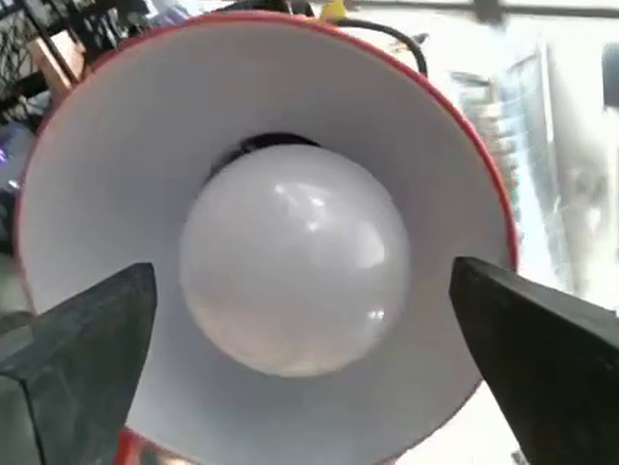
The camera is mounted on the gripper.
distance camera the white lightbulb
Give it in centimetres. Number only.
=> 10.7
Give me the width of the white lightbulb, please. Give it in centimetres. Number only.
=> 5.6
